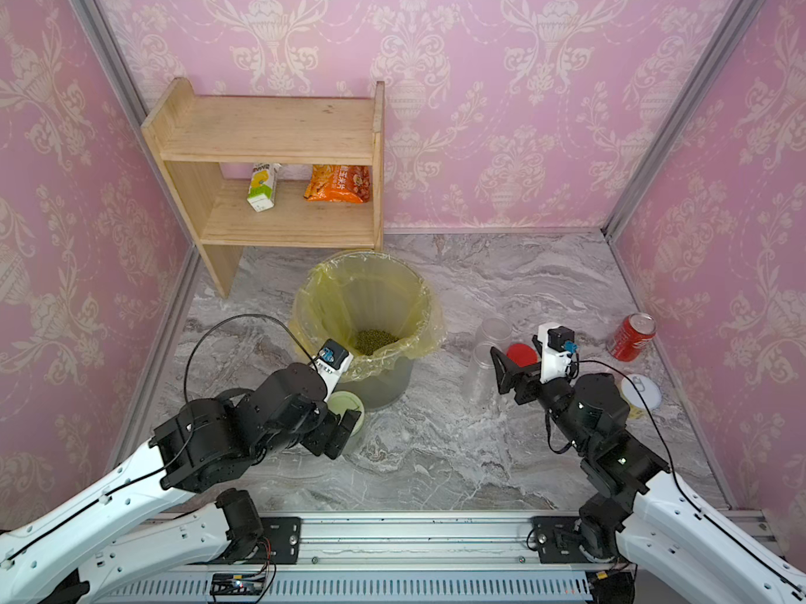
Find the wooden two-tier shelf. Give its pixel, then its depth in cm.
(246, 172), 99.0 cm
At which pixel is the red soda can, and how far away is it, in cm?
(635, 331), 90.1 cm
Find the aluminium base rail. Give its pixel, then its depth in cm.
(414, 559), 74.4 cm
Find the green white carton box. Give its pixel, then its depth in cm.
(261, 195), 94.5 cm
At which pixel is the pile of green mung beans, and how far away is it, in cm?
(370, 340), 98.6 cm
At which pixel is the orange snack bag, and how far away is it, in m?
(328, 183), 0.966 m
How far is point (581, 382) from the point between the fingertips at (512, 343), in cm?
18.9
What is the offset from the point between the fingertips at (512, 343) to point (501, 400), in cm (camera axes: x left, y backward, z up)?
-1.6, -13.1, -14.1
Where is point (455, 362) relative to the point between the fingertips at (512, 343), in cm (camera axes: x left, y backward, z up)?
7.1, -18.7, -7.3
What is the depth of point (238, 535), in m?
0.634
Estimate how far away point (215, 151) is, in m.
0.759
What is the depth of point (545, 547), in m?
0.742
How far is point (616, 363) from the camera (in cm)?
97.4
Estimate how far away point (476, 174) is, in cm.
110.8
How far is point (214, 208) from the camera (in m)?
0.986
